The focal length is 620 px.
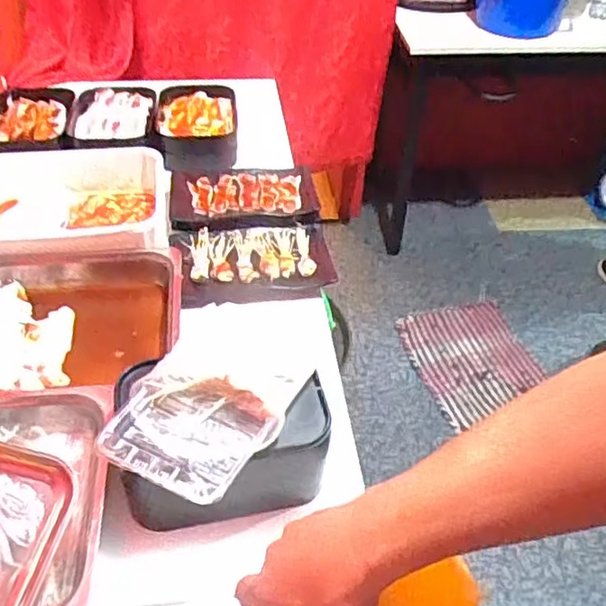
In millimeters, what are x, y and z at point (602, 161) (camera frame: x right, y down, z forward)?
(1185, -558, 2469)

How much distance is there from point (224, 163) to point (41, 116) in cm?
41.5

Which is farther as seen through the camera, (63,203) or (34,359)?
(63,203)

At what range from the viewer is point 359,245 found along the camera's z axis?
94.23 inches

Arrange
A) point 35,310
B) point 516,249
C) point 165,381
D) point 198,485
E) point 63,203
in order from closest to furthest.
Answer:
point 198,485 → point 165,381 → point 35,310 → point 63,203 → point 516,249

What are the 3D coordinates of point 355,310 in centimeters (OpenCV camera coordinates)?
(17.7, 2.6, 209.5)

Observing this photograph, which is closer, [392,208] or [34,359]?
[34,359]

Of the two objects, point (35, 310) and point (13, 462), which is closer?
point (13, 462)

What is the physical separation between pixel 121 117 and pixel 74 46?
0.540m

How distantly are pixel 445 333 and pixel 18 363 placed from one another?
1435mm

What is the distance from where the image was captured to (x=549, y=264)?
7.578ft

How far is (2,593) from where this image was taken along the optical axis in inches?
22.09

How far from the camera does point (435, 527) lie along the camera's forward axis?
0.375 metres

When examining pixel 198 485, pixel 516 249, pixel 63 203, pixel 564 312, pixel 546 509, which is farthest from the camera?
pixel 516 249

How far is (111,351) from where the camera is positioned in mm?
858

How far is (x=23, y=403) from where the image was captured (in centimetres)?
72.2

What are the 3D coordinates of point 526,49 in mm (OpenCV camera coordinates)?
(667, -758, 1866)

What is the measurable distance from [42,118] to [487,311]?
1434 mm

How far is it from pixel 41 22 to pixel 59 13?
0.051m

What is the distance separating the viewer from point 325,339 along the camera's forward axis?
0.914 m

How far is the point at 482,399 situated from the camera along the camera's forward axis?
182.2 cm

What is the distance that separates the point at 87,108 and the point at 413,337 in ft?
3.832

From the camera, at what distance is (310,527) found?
1.435 ft
